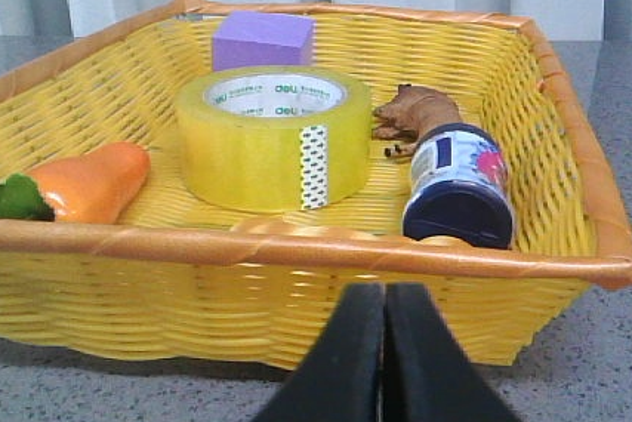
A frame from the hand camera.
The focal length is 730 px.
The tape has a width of 4.0 inches.
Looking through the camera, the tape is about 14.5 inches away.
